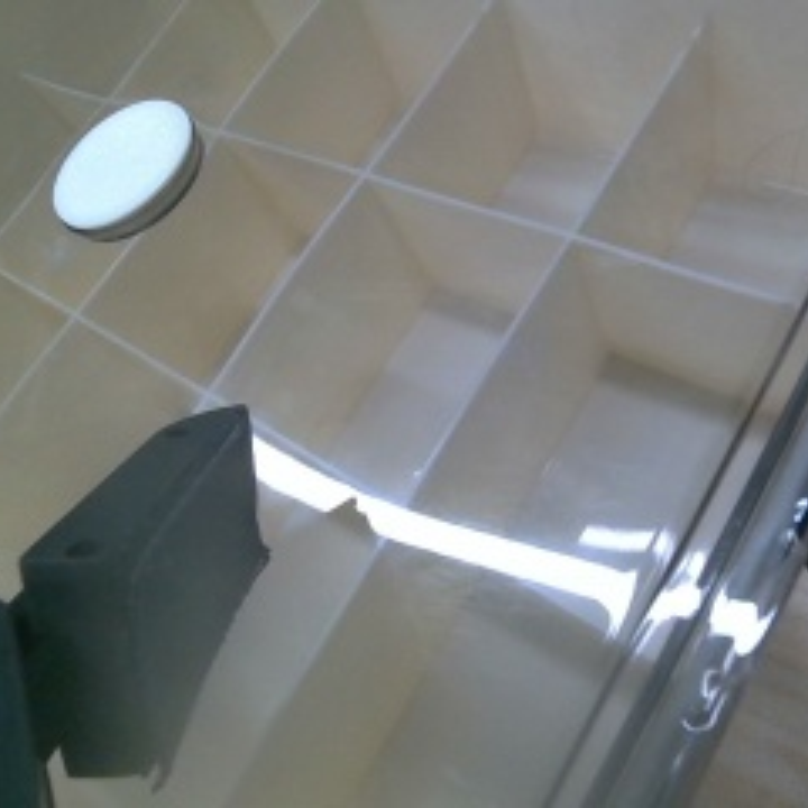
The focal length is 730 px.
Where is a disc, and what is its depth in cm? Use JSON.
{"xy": [126, 163], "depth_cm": 15.2}
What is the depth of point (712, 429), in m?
0.168
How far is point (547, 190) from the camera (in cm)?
20.9
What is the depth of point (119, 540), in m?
0.067
